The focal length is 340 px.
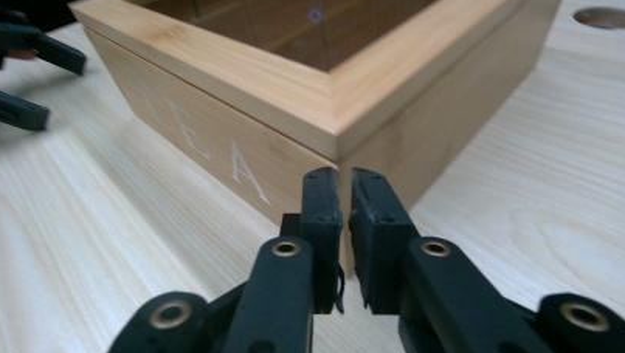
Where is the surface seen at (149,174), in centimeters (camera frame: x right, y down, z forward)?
(-11.0, -0.2, 22.7)

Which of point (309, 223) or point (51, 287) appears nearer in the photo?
point (309, 223)

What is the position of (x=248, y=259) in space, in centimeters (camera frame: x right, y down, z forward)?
(-3.2, 4.2, 17.1)

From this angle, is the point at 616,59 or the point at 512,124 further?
the point at 616,59

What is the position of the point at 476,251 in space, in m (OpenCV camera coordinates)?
(0.078, 0.036, 0.159)

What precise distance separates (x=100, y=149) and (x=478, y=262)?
26.5 centimetres

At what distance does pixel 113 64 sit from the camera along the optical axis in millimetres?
222

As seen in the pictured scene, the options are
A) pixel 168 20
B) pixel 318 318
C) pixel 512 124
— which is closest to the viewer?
pixel 318 318

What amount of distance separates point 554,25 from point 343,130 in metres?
0.323

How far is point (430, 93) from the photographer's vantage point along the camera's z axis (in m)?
0.120

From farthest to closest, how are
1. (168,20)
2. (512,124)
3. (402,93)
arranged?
1. (512,124)
2. (168,20)
3. (402,93)

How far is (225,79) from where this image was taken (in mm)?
111

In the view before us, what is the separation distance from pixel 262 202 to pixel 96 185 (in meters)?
0.128

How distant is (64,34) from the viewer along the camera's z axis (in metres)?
0.445

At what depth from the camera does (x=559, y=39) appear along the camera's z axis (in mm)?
282

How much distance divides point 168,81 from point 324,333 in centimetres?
14.0

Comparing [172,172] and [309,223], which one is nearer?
[309,223]

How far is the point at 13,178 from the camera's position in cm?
24.0

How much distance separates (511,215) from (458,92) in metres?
0.070

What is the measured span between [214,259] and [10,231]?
0.138m

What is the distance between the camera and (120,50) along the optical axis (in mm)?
194

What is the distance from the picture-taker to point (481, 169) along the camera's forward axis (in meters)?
0.193

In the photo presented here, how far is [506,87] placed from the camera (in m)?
0.217
